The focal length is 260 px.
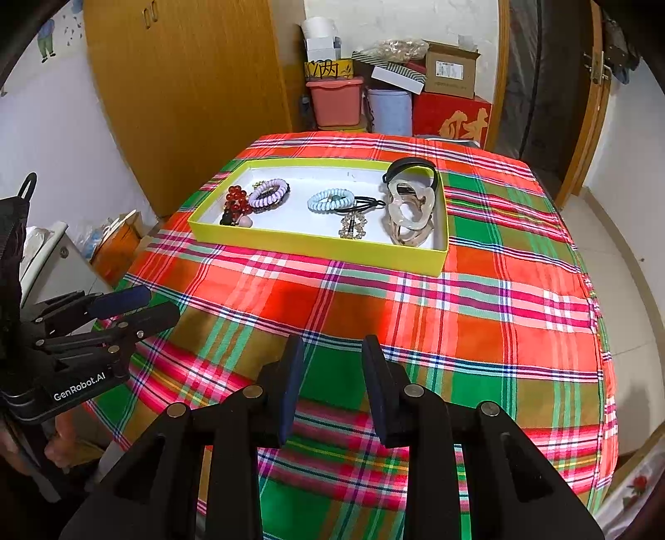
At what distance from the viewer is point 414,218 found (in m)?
0.271

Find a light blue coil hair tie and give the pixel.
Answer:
(331, 200)

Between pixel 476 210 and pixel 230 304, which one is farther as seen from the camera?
pixel 476 210

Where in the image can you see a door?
(553,104)

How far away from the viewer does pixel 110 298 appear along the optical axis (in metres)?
0.141

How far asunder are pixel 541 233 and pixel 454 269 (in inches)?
6.43

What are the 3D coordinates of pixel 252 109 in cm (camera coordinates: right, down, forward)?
(-25.6, -55.7, 67.6)

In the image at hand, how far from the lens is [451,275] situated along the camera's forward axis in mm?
221

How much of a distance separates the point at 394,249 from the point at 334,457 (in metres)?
0.168

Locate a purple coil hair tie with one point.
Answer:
(268,193)

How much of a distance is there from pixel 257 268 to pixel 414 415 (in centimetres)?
21.3

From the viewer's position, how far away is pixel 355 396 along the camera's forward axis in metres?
0.166

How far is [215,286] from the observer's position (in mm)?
240

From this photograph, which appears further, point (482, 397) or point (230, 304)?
point (230, 304)

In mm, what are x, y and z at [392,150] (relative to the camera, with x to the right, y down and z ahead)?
(105, -220, 390)

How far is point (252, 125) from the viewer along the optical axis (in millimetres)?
726

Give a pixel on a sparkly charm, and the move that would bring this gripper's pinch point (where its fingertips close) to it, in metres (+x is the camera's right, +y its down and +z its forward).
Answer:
(353,227), offset (0.023, -0.092, 0.140)

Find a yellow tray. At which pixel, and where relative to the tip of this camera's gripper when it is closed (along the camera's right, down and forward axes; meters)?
(316,249), offset (-0.015, -0.064, 0.109)

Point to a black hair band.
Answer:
[404,163]

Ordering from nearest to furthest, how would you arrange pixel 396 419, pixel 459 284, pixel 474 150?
pixel 396 419 → pixel 459 284 → pixel 474 150

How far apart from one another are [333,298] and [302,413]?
9.8cm

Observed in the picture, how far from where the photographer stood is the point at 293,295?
22.4 cm

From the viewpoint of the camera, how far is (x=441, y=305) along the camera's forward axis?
7.99 inches
